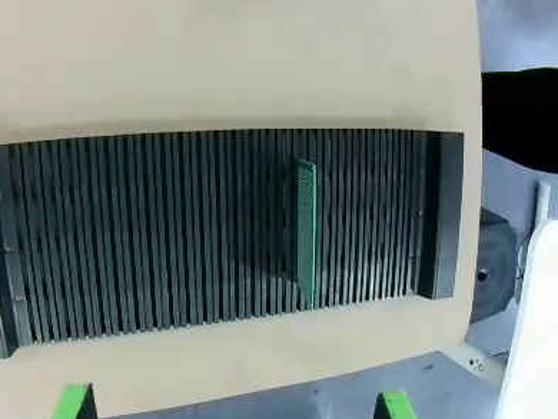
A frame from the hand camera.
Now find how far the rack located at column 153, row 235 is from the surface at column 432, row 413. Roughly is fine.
About 1791 mm.
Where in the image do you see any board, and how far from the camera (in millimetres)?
column 306, row 229, 446 mm
